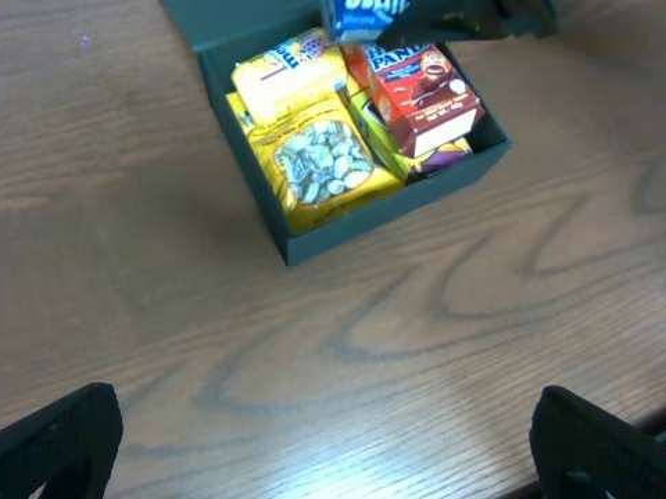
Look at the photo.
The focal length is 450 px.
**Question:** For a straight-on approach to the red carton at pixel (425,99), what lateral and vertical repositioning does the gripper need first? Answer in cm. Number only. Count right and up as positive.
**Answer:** (7.9, 2.4)

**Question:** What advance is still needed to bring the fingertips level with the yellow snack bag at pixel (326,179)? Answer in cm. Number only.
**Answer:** 30.6

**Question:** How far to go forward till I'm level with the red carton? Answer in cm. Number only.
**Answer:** 29.4

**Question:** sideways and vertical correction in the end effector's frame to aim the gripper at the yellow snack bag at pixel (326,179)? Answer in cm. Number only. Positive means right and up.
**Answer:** (0.3, -4.4)

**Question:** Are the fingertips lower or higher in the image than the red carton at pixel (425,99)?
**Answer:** lower

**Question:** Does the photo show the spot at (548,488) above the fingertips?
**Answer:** no

